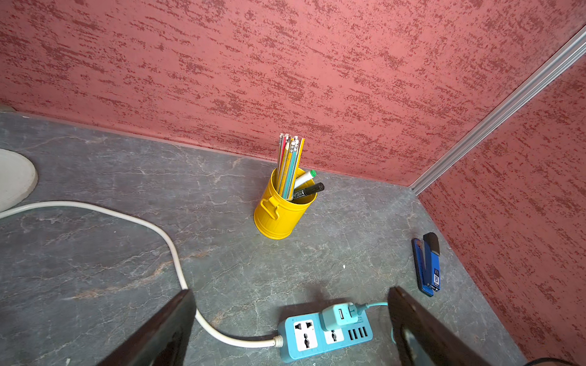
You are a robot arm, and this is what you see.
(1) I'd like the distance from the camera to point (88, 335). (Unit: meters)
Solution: 0.243 meters, roughly.
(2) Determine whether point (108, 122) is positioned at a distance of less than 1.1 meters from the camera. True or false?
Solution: True.
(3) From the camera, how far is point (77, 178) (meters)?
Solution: 0.349 meters from the camera.
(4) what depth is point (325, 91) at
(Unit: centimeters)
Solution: About 47.9 centimeters from the camera.
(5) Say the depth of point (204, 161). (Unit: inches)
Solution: Close to 18.9 inches.
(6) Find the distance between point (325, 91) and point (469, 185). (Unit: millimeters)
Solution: Around 604 millimeters, point to point.
